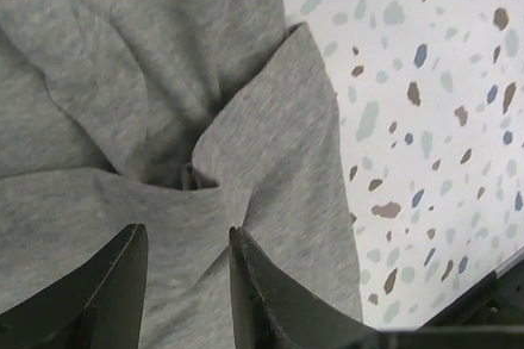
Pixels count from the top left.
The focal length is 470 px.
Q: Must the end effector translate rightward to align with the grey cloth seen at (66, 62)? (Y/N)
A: N.
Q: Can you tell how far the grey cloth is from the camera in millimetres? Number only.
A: 169
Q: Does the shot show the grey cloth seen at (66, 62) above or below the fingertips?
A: Above.
